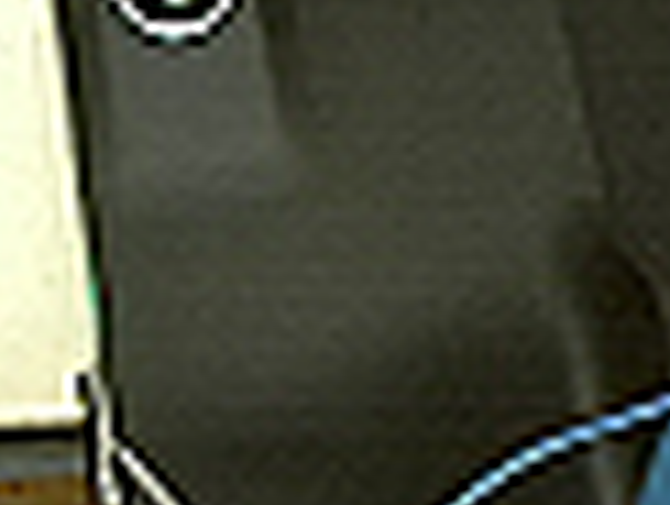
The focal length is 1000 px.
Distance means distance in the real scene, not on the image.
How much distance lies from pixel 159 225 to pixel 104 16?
92 millimetres

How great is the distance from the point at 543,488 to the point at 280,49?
0.221 metres

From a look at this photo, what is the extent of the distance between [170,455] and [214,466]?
0.018 meters

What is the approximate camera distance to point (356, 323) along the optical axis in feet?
1.373

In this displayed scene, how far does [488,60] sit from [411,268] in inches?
4.09

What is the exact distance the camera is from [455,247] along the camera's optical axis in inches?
16.72

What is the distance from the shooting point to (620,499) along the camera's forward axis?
39.3 centimetres

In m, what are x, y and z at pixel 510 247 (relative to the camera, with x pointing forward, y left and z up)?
(0.423, -0.076, 0.002)

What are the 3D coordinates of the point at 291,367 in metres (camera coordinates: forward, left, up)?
(0.415, 0.017, -0.048)

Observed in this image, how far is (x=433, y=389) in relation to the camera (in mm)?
409

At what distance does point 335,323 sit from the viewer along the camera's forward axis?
419 mm

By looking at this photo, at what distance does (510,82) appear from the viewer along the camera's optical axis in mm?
444

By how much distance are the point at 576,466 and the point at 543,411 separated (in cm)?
2.6

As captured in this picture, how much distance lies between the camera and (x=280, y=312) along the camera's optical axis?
0.422m

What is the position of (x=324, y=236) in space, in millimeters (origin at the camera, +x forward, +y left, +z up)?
(429, 4, 7)

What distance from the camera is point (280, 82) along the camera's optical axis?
44.4 centimetres

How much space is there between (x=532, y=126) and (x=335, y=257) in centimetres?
10.6

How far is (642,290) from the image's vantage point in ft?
1.367
